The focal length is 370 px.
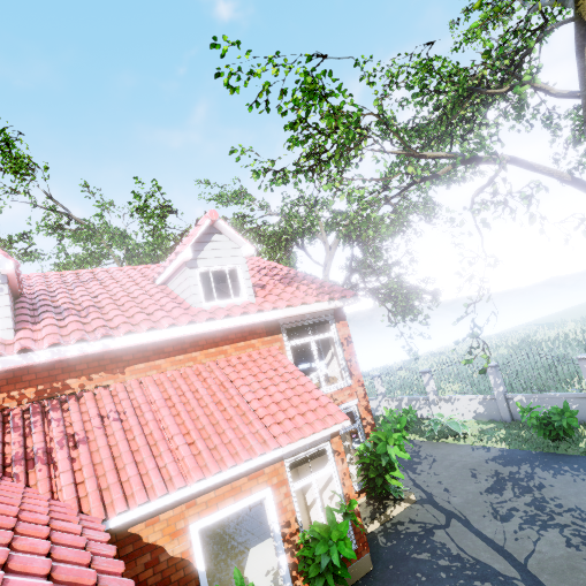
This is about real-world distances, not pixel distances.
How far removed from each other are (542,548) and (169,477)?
7.85m

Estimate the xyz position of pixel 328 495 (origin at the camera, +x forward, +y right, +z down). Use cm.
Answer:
(941, 85, 512)

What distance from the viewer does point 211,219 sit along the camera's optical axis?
10359mm

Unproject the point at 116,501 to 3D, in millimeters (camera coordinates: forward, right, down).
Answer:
(5832, -2905, 3413)

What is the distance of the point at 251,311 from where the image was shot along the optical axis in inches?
400

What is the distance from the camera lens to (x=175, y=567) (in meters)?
6.26

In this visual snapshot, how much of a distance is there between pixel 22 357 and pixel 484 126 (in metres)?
14.8

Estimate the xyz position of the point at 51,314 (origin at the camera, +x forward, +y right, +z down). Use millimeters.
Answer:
(8520, -5899, 531)

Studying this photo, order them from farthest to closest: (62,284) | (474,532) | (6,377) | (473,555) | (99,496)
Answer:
1. (62,284)
2. (474,532)
3. (473,555)
4. (6,377)
5. (99,496)

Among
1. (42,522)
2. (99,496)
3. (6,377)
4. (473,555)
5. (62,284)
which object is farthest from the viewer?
(62,284)

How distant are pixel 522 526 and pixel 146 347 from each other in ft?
32.2

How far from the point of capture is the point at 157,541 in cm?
619

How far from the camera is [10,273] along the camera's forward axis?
7.59m

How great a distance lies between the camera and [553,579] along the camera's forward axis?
7.23m

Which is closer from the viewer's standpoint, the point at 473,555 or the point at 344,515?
the point at 344,515

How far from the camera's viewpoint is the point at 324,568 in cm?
629

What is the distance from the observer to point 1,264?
286 inches

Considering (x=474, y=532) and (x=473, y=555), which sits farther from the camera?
(x=474, y=532)

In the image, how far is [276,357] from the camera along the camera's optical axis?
10.5 metres

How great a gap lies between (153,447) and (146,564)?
1.86 meters

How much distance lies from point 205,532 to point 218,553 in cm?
158

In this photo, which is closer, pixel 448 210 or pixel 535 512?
pixel 448 210

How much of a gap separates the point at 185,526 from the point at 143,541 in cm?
75
